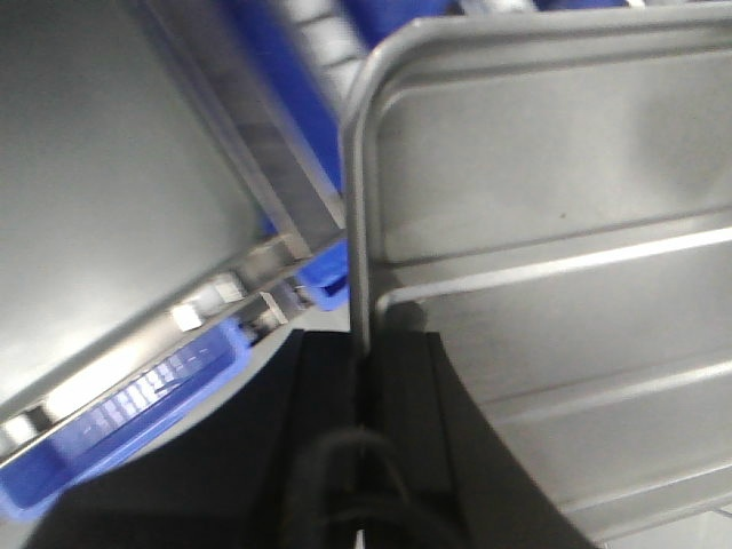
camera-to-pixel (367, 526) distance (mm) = 74
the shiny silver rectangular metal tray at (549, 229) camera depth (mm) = 138
